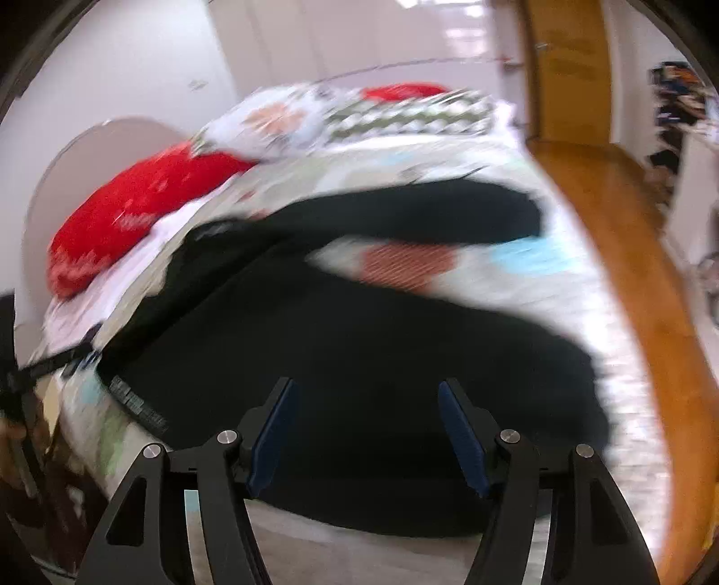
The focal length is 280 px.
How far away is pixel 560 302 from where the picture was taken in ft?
0.646

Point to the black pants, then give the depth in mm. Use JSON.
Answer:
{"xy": [359, 324], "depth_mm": 216}

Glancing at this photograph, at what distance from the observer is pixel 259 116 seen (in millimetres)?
607

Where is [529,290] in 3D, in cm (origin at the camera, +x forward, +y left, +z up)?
(20.8, -13.9, 1.6)

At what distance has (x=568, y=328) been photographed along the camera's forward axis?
0.181 metres

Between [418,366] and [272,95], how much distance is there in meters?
0.922

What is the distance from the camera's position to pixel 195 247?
37.1cm

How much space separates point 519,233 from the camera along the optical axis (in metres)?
0.244

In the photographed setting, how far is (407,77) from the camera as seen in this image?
143.8 cm

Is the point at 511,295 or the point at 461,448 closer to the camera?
the point at 461,448

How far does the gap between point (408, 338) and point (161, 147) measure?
6.911ft

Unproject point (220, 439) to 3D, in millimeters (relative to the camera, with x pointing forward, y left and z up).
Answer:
(71, 45, -40)

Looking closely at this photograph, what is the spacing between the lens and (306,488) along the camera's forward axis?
0.466 feet

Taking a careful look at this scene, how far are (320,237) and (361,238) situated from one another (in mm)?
44

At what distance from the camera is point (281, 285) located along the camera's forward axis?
0.850 ft

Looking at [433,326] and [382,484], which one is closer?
[382,484]

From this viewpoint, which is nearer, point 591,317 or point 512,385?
point 512,385

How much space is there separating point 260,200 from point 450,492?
519 millimetres
